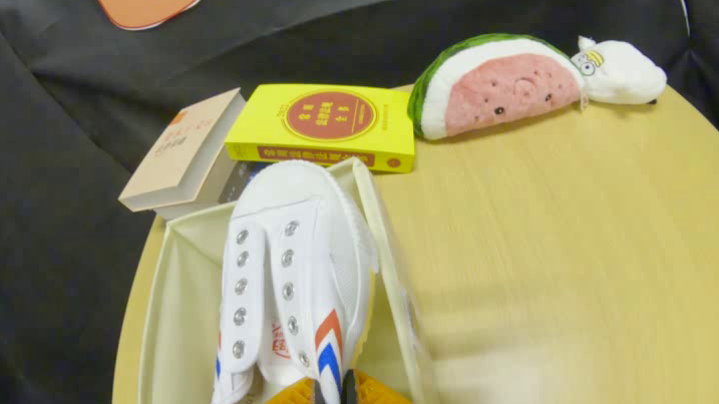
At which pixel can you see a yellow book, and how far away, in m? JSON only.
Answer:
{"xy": [325, 125], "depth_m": 0.439}

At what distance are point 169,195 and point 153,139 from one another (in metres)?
0.445

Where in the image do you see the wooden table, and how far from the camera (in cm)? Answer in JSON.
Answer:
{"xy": [577, 264], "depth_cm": 28.0}

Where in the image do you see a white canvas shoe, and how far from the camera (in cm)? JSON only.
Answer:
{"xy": [292, 274], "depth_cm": 14.3}

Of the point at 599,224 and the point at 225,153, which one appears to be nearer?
the point at 599,224

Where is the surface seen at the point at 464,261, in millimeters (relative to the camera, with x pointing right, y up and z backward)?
(113, -70, -327)

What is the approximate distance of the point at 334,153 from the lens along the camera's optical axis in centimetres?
42.1

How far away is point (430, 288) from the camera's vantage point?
317mm

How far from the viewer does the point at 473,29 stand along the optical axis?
0.564 m

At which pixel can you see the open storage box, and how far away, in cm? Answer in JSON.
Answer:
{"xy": [175, 314], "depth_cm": 21.4}

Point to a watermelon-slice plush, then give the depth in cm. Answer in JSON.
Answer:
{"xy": [496, 85], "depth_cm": 38.2}

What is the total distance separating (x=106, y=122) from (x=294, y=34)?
557 mm

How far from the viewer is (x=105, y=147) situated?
27.15 inches

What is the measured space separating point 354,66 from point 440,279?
1.761 ft

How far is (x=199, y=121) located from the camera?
50.0 cm

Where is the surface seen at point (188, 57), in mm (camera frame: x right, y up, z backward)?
(-371, 380, -575)

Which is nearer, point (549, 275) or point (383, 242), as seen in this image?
point (383, 242)

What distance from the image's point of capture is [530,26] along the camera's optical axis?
1.779 feet

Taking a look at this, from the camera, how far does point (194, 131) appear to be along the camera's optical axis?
1.567ft

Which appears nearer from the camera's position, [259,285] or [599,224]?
[259,285]

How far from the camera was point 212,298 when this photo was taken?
26.0 centimetres

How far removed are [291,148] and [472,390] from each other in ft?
1.260

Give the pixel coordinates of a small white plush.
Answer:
(622, 71)
